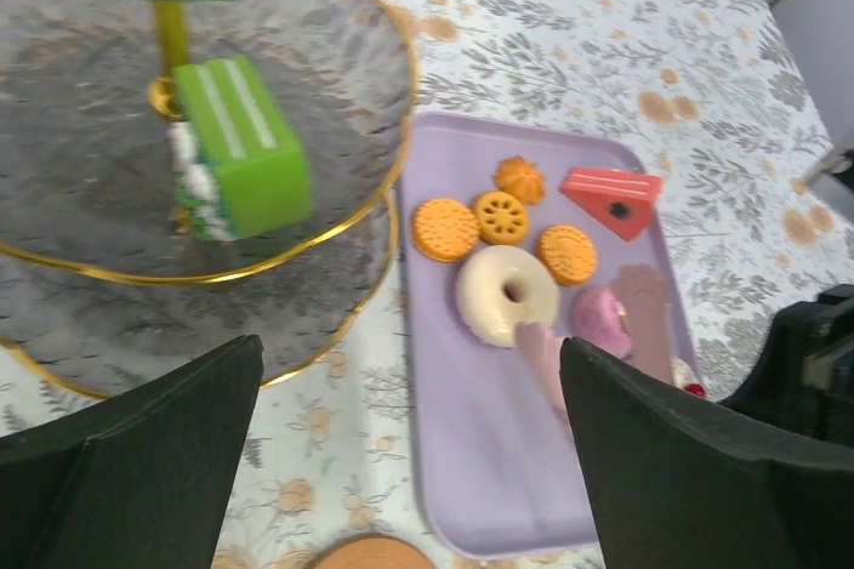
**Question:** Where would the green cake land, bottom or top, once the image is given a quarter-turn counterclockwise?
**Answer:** bottom

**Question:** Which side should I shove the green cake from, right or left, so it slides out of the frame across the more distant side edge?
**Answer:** left

